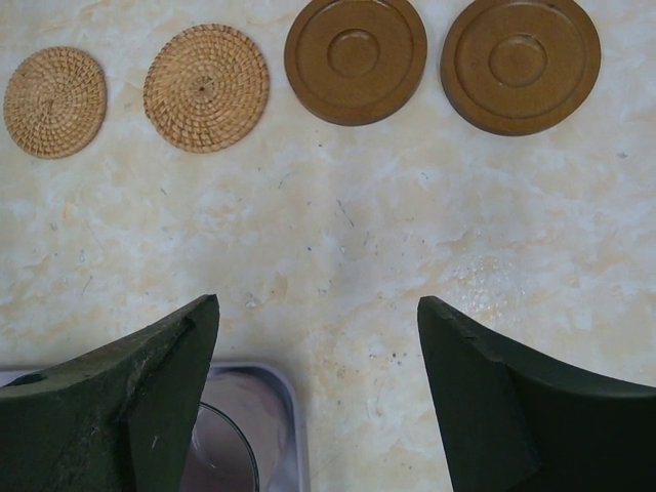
1. In this image, is the woven coaster at (206, 87) less than 200 millimeters from the tips of the fingers?
no
2. What advance is still needed to bring the fingertips level with the wooden coaster at (354, 51)? Use a full sentence.
Ignoring sideways offset, the wooden coaster at (354, 51) is ahead of the fingertips along the approach axis by 235 millimeters.
3. For the wooden coaster at (354, 51), what's the left/right correction for the gripper? Use a full sentence.
With respect to the gripper tips, the lateral displacement of the wooden coaster at (354, 51) is 25 millimeters right.
